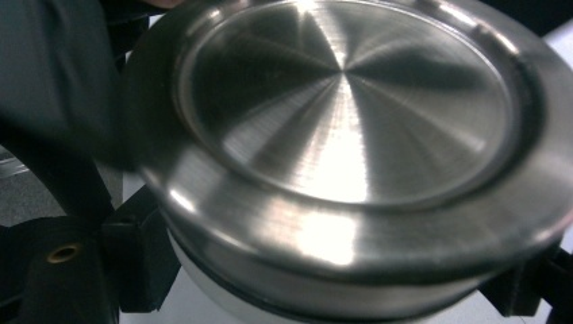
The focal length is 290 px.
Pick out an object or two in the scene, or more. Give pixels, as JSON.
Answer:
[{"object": "lid", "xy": [345, 115]}]

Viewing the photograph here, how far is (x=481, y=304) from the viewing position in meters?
0.156
